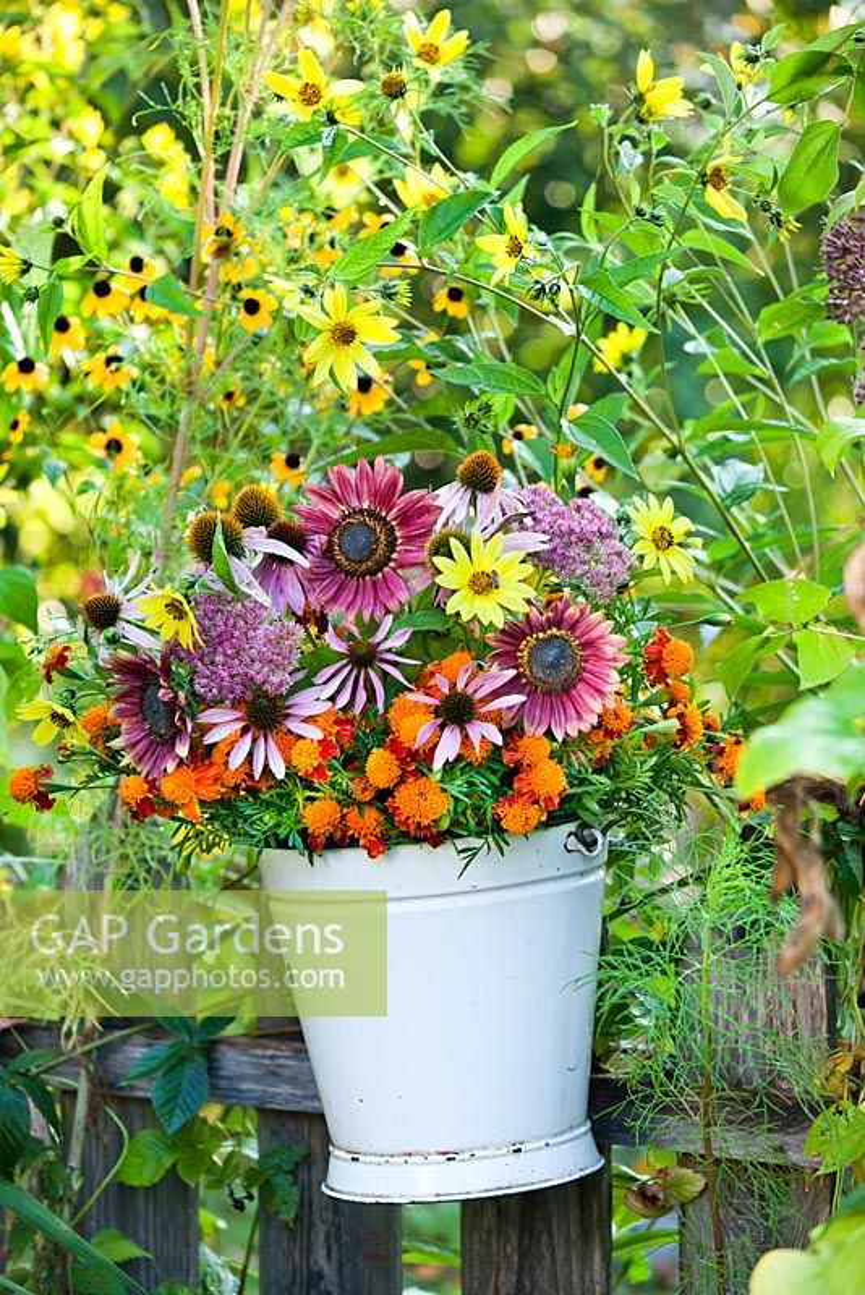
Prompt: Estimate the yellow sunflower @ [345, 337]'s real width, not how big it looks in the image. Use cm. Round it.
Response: 8 cm.

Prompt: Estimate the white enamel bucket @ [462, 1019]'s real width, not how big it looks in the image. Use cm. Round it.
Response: 26 cm.

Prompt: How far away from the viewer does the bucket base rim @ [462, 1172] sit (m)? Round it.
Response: 1.72 m.

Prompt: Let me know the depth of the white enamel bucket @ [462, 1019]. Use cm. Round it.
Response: 171 cm.

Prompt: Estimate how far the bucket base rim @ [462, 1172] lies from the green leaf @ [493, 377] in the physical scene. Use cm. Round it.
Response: 59 cm.

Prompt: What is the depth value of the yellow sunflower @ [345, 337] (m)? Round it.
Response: 1.71 m.

